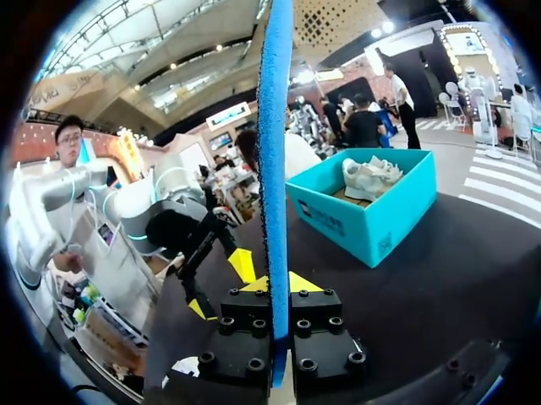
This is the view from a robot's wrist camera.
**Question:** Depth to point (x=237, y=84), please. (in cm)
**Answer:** I'd estimate 533.5 cm.

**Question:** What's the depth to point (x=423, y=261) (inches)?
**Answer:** Estimated at 10.0 in.

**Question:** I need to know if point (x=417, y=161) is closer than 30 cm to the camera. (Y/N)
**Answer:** N

